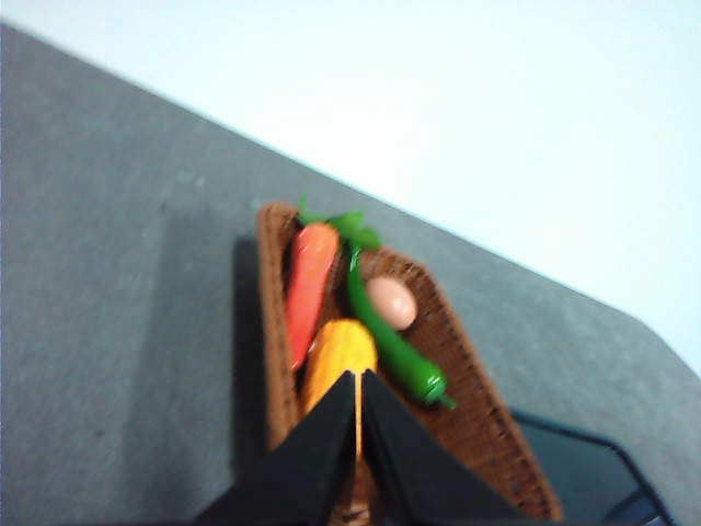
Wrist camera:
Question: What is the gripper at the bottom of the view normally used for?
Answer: Grasping and picking up objects

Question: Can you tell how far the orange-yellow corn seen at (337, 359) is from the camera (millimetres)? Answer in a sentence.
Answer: The camera sees the orange-yellow corn seen at (337, 359) at a depth of 327 millimetres.

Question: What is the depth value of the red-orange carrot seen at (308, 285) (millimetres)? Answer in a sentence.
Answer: From the viewpoint of this photo, the red-orange carrot seen at (308, 285) is 399 millimetres away.

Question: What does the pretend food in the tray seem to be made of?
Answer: Probably plastic

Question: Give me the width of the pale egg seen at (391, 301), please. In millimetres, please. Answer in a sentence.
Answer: The pale egg seen at (391, 301) is approximately 57 millimetres in width.

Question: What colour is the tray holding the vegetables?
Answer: The tray is brown.

